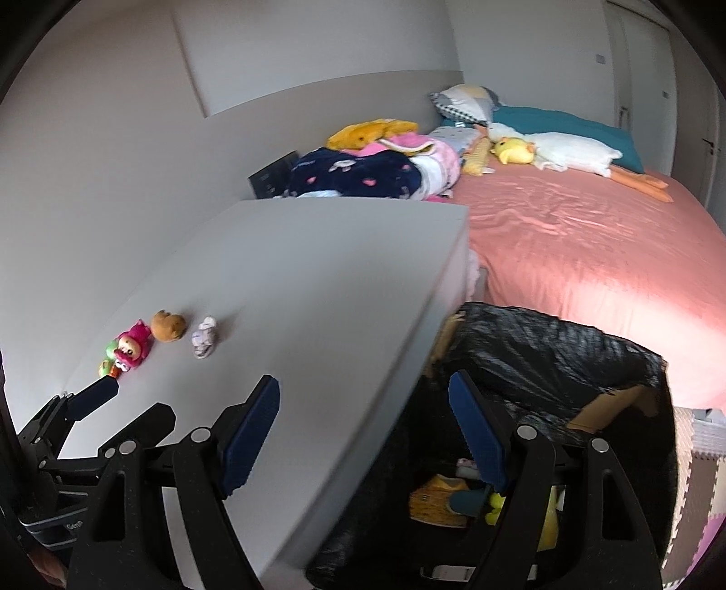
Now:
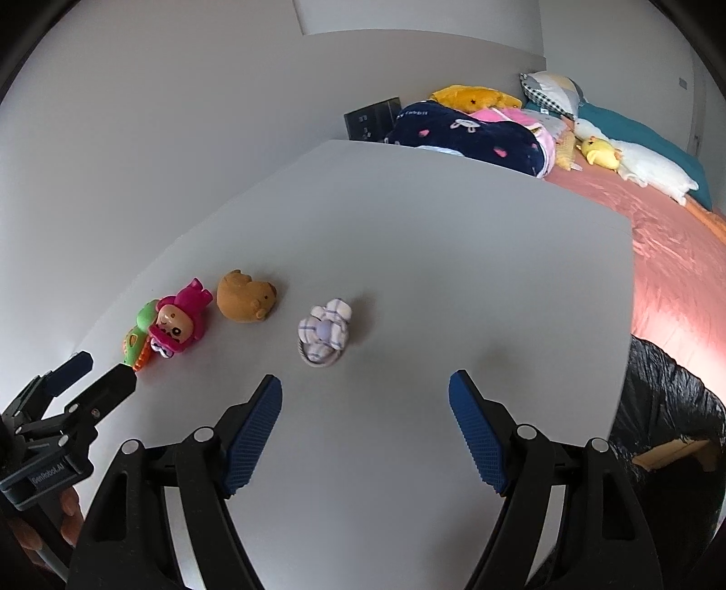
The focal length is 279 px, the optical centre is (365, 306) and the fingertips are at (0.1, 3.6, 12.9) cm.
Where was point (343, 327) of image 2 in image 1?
[211, 331]
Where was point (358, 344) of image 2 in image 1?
[226, 340]
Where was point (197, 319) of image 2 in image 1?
[143, 345]
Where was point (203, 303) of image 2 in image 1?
[146, 335]
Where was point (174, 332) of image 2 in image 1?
[129, 353]
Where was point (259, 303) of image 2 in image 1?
[173, 327]
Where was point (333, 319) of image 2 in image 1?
[205, 328]
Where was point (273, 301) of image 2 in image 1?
[184, 326]
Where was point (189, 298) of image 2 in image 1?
[137, 331]
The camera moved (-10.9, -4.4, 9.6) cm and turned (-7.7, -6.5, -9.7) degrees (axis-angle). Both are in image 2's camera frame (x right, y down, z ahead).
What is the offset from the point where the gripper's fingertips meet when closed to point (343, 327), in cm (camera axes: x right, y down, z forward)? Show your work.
Match in image 1: (211, 331)
Lens distortion: too large to triangulate
Depth by eye ≈ 15.7 cm
Right of the camera = (x - centre x) × depth / focal length = (343 - 365) × 15.7 / 279 = -1.2 cm
Down from the camera = (y - centre y) × depth / focal length = (327 - 306) × 15.7 / 279 = 1.2 cm
From the fingertips = (right, down, depth) - fingertips = (-1.2, 1.2, 15.7) - (0.1, 3.6, 12.9) = (-1.3, -2.4, 2.8) cm
Between the fingers? no
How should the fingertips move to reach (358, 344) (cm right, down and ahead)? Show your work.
Match in image 1: (226, 340)
Lens distortion: too large to triangulate
Depth by eye ≈ 17.0 cm
Right of the camera = (x - centre x) × depth / focal length = (358 - 365) × 17.0 / 279 = -0.4 cm
Down from the camera = (y - centre y) × depth / focal length = (344 - 306) × 17.0 / 279 = 2.3 cm
From the fingertips = (right, down, depth) - fingertips = (-0.4, 2.3, 17.0) - (0.1, 3.6, 12.9) = (-0.5, -1.3, 4.1) cm
Between the fingers? no
